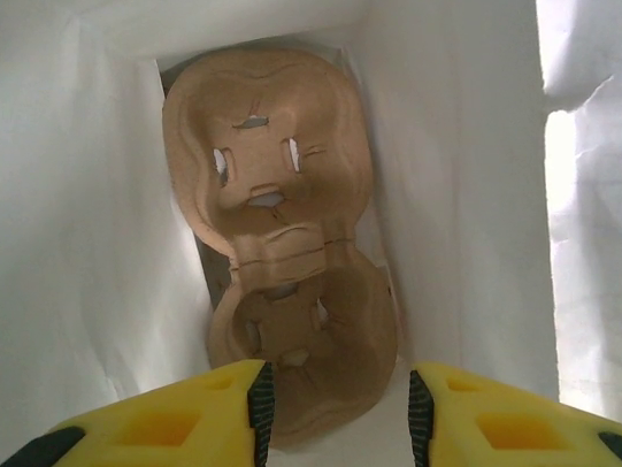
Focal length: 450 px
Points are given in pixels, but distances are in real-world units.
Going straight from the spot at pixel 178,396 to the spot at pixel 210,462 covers 20 millimetres.
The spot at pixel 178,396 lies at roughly 74 millimetres from the camera.
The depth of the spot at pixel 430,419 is 74 millimetres.
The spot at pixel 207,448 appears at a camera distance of 60 millimetres.
